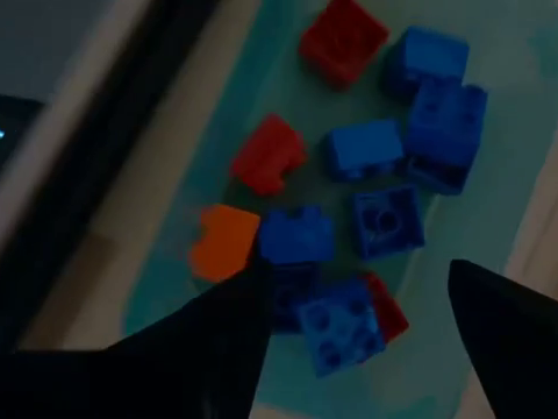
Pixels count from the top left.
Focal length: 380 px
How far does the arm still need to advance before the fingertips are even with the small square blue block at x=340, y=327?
Counting only the direction the gripper points, the small square blue block at x=340, y=327 is ahead of the jaw tips by 3.4 centimetres.
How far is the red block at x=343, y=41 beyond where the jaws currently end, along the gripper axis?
The red block at x=343, y=41 lies ahead of the gripper tips, along the gripper axis, by 9.6 centimetres.
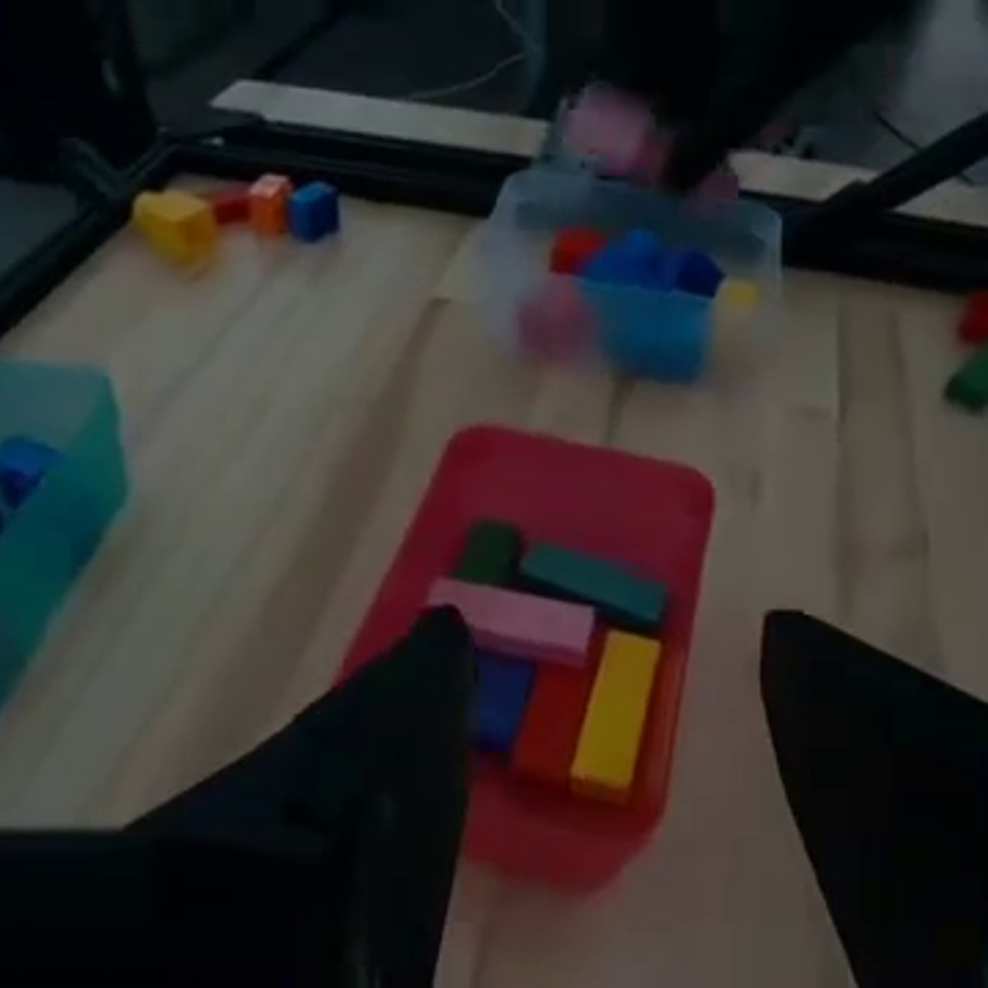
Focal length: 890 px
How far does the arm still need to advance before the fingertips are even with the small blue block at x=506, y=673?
Counting only the direction the gripper points, the small blue block at x=506, y=673 is ahead of the jaw tips by 24.0 centimetres.
